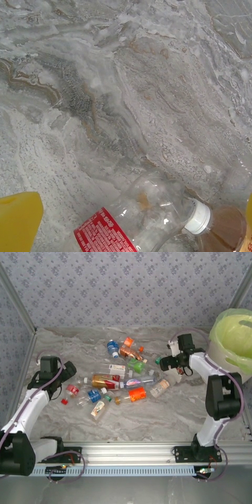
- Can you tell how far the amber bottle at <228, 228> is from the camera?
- about 19.2 centimeters
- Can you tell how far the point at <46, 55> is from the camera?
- about 24.1 centimeters
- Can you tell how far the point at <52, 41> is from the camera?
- about 24.6 centimeters
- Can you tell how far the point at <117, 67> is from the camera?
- about 26.0 centimeters
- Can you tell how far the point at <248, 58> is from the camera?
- about 32.7 centimeters
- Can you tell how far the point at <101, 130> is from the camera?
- about 23.5 centimeters
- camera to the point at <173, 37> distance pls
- about 29.5 centimeters
